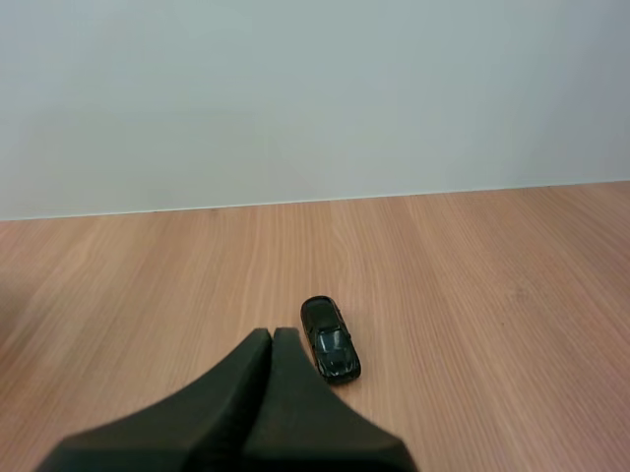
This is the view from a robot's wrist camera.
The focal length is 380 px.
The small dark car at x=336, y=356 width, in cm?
2.7

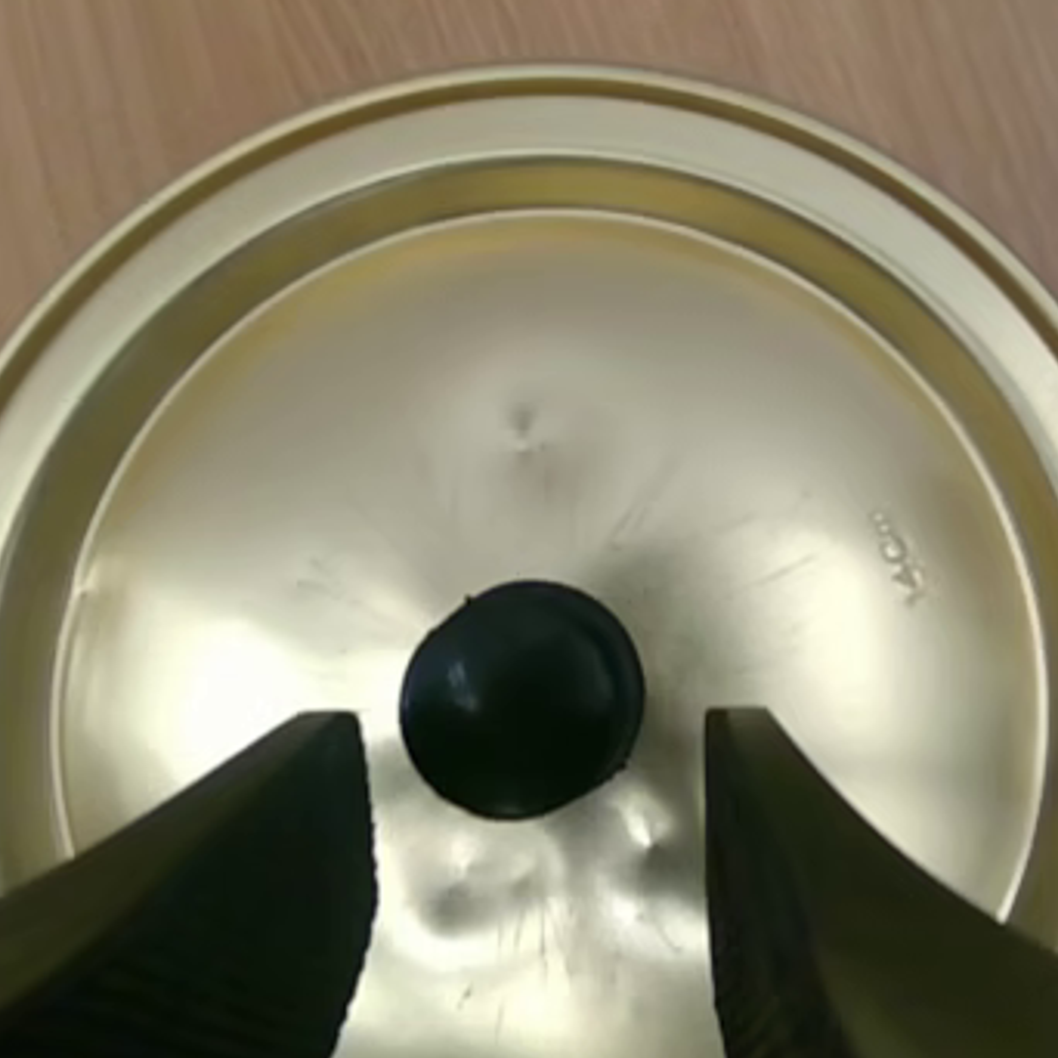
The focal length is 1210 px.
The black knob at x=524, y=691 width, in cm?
2.7

